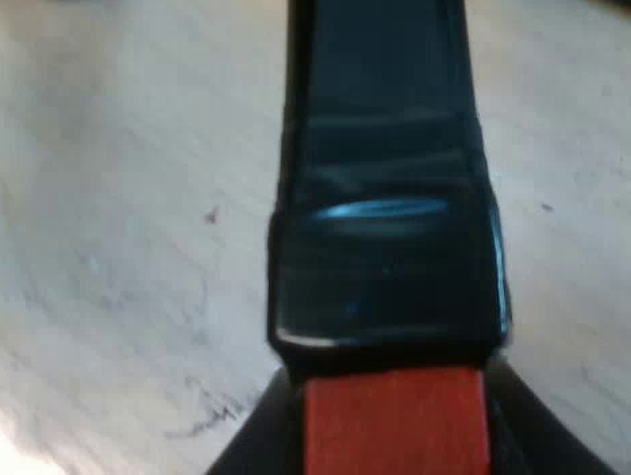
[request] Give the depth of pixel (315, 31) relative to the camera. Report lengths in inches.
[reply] 3.8
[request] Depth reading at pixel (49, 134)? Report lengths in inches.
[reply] 10.6
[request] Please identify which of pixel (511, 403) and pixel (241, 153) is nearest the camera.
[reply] pixel (511, 403)
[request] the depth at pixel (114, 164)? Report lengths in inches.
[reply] 10.4
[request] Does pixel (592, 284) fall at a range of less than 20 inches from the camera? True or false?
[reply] True
